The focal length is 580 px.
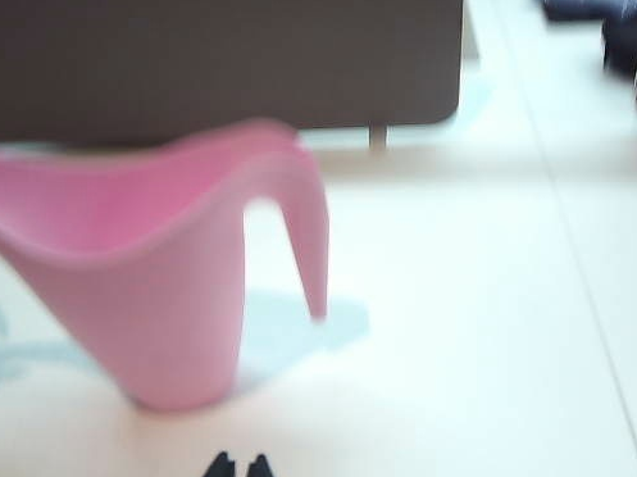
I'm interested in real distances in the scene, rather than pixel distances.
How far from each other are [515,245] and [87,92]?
577mm

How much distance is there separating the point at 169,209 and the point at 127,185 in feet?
0.11

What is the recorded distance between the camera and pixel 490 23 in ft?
3.69

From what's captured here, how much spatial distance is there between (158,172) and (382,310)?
9.34 inches

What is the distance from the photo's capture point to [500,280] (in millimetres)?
548

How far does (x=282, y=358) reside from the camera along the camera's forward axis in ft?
1.63

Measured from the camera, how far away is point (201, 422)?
1.478ft

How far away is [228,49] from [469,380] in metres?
0.48

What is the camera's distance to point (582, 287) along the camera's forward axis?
1.730 ft

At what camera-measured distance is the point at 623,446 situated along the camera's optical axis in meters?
0.40

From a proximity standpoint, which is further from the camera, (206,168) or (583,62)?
(583,62)

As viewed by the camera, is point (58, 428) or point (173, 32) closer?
point (58, 428)

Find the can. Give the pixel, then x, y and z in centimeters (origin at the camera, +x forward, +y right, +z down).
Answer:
(158, 260), at (33.9, -9.4, 1.3)

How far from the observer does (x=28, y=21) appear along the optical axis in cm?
72.4

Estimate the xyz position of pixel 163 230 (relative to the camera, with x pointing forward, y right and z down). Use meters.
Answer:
(0.332, -0.089, -0.005)

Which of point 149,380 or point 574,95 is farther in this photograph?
point 574,95

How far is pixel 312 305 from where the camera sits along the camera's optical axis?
0.44 metres

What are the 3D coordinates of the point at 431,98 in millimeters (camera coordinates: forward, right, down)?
(728, 139, -173)
